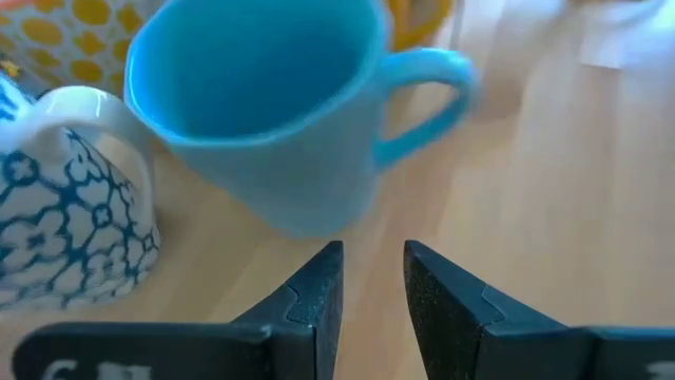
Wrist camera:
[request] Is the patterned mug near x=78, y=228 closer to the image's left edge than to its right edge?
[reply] yes
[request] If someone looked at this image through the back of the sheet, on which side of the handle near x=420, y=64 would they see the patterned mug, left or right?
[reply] right
